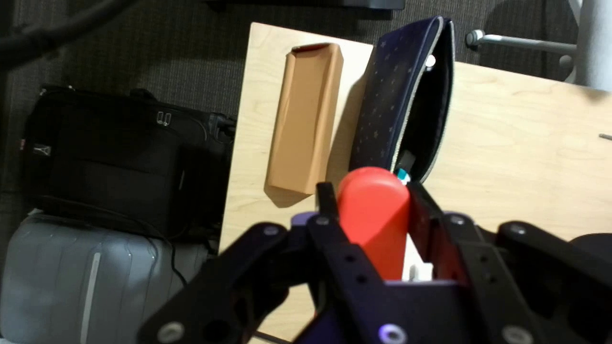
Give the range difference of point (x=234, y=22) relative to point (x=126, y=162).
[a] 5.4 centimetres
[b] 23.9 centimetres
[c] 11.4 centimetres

b

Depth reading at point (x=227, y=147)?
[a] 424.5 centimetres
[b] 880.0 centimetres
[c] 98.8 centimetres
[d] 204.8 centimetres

c

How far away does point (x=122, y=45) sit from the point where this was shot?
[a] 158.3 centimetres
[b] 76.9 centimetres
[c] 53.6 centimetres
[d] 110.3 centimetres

d

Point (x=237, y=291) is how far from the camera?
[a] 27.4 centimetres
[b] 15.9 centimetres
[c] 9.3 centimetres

c

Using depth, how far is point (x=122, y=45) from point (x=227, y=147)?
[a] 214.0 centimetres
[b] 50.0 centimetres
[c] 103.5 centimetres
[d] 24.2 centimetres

b

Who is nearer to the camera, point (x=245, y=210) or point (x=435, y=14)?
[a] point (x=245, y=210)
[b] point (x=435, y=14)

a

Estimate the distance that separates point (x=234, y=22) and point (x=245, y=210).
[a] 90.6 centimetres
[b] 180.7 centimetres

a

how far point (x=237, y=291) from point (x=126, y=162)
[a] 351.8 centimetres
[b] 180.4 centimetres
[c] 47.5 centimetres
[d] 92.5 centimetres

d

